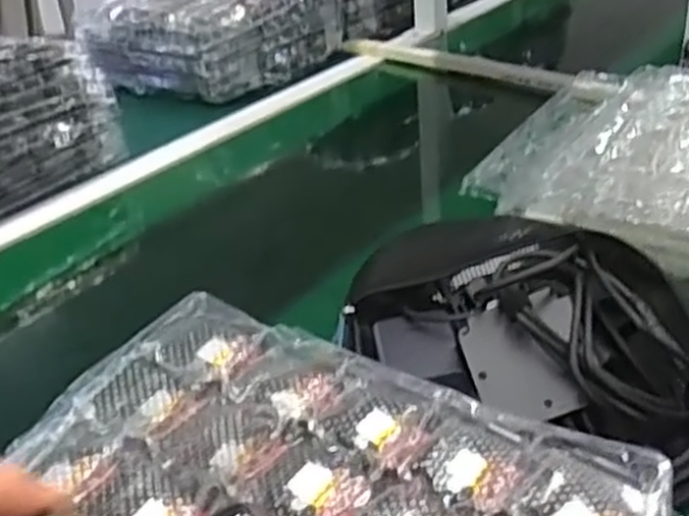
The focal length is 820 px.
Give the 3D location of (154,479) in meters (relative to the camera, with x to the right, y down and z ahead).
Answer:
(-0.087, 0.102, 0.389)

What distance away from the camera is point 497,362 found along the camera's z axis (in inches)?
19.38

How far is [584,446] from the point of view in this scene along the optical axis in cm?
35.5

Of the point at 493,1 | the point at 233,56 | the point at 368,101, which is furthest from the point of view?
the point at 493,1

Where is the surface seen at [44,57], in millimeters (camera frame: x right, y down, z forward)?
(-315, -213, 903)

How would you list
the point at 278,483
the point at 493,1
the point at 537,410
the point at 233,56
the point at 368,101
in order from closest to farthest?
the point at 278,483
the point at 537,410
the point at 233,56
the point at 368,101
the point at 493,1

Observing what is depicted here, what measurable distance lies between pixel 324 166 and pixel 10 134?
668 mm

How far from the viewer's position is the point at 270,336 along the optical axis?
18.16 inches

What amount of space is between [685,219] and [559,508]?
13.72 inches

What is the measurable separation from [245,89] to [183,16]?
0.386ft

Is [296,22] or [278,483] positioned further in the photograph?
[296,22]

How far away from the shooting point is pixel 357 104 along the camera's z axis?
134.3cm

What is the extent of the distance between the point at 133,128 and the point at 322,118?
0.273 m

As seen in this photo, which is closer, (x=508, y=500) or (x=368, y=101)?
(x=508, y=500)

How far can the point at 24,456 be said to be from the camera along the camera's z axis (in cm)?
39.4

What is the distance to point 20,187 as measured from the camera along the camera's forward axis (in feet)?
2.851

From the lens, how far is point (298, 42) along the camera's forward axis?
1175mm

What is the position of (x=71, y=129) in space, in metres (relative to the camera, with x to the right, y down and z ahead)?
(-0.284, -0.135, 0.894)

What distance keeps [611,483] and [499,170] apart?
429mm

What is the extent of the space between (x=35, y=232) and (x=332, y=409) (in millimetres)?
585

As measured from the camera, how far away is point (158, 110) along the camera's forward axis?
1.164 metres

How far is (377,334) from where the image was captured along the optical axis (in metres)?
0.561

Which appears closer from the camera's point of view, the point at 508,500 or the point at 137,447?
the point at 508,500
